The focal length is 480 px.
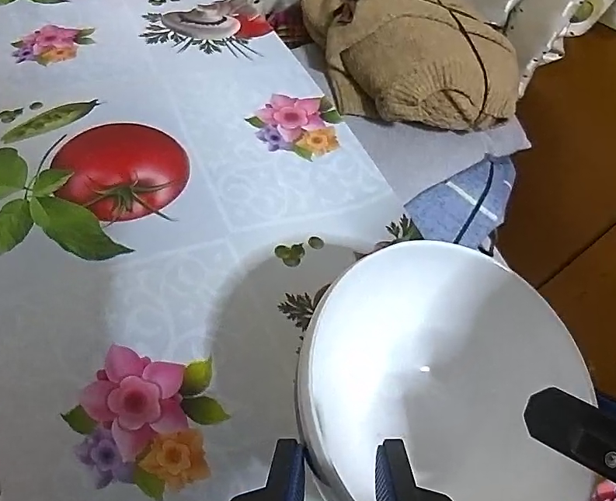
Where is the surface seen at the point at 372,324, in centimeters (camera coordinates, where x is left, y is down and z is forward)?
(-2.1, 2.4, 15.7)

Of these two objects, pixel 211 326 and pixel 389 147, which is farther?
pixel 389 147

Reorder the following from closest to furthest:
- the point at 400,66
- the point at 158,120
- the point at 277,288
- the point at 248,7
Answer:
the point at 277,288
the point at 158,120
the point at 248,7
the point at 400,66

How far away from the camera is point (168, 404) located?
157 millimetres

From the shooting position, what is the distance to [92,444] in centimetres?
14.0

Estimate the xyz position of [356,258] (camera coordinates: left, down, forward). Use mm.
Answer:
(-22, 3, 223)

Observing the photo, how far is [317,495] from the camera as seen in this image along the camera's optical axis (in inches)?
6.10

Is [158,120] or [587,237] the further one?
[587,237]

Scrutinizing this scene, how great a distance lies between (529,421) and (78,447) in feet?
0.504

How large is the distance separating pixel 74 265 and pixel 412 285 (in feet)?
0.431

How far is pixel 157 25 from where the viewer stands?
0.301 m

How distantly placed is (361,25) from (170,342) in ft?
1.466

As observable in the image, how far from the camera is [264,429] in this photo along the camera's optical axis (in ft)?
0.535

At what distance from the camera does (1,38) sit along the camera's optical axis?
0.253m

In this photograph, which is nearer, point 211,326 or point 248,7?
point 211,326

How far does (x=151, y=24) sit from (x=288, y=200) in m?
0.184

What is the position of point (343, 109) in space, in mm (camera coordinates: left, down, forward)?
(-39, -164, 539)

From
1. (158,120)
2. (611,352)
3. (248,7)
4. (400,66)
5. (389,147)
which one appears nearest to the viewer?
(158,120)

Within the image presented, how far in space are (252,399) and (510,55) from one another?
0.599 meters

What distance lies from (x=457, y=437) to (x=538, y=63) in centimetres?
75.3

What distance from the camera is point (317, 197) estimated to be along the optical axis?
0.238m

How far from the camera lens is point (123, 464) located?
14.0 cm

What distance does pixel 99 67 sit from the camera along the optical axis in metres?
0.255
